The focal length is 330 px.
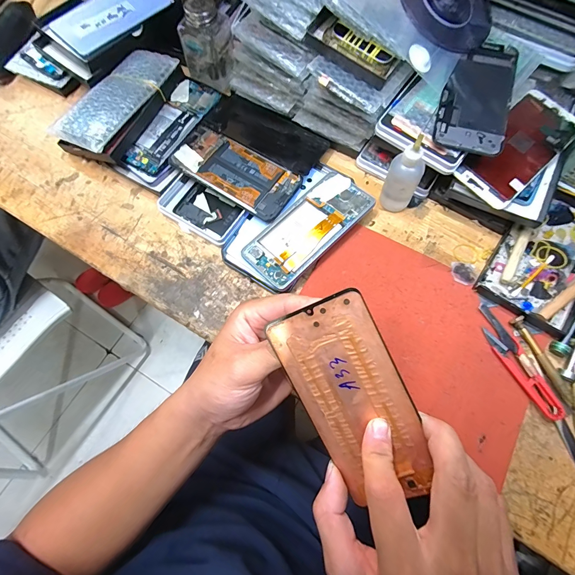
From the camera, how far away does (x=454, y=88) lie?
35.2 centimetres

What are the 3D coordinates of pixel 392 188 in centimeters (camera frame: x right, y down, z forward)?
(11.8, -11.1, 37.1)

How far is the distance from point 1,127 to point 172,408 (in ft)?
1.546

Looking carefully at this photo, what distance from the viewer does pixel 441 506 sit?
18.3 centimetres

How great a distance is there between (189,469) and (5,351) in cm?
57.3

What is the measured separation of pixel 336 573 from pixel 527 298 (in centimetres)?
32.2

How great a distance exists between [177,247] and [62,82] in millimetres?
303

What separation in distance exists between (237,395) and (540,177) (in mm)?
392

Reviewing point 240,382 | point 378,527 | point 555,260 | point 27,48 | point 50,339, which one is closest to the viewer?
point 378,527

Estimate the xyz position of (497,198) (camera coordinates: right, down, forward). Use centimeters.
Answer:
(22.4, -9.5, 35.1)

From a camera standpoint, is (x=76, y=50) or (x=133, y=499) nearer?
(x=133, y=499)

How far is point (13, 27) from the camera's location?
0.452 m

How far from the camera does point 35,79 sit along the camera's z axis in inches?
17.81

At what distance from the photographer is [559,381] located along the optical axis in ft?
1.070

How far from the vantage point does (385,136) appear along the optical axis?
0.372 metres

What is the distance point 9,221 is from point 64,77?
285mm

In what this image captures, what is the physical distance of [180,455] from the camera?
273mm

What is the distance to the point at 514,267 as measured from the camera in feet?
1.188

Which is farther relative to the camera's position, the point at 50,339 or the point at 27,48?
the point at 50,339

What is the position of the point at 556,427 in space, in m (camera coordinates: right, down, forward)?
(0.264, 0.138, 0.323)

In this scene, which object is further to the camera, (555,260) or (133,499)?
(555,260)

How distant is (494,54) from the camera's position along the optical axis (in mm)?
362

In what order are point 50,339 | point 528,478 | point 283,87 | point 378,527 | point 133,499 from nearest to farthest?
point 378,527, point 133,499, point 528,478, point 283,87, point 50,339
